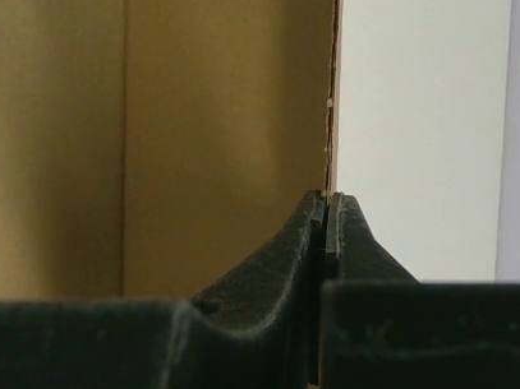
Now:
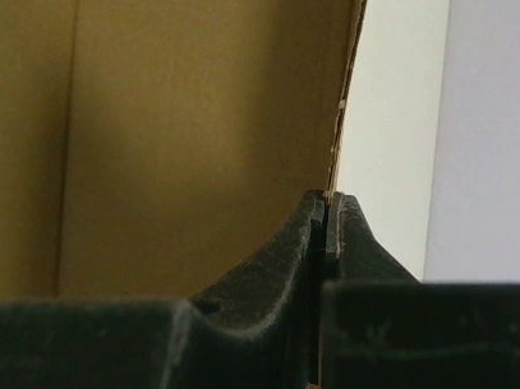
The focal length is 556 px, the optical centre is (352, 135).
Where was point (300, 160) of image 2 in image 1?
[233, 214]
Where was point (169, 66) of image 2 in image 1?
[136, 127]
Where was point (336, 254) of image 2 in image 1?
on the gripper
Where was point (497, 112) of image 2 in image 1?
out of view
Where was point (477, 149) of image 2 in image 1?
out of view
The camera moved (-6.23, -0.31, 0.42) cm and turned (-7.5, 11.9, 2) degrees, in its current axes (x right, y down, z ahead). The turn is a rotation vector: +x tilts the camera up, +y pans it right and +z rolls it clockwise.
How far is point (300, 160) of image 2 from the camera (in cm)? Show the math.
Match in image 1: (233, 214)
Lens distortion: small
Corrected for the turn = (233, 214) rotated by (7.5, -11.9, -2) degrees = (108, 150)
Shift in x = 108 − 300 = -192 px
Pixels from centre = 108 − 352 = -244 px
Depth = (focal length × move right − pixels from centre × move ahead) ÷ shift = (556 × (-6.23) − (-244) × 0.42) ÷ (-192) = (-3463.88 − (-102.48)) ÷ (-192) = -3361.4 ÷ (-192) = 17.5 cm
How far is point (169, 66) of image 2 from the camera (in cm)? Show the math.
Match in image 1: (136, 127)
Lens distortion: small
Corrected for the turn = (136, 127) rotated by (7.5, -11.9, -2) degrees = (-16, 59)
Shift in x = -16 − 169 = -185 px
Pixels from centre = -16 − 352 = -368 px
Depth = (focal length × move right − pixels from centre × move ahead) ÷ shift = (556 × (-6.23) − (-368) × 0.42) ÷ (-185) = (-3463.88 − (-154.56)) ÷ (-185) = -3309.32 ÷ (-185) = 17.9 cm
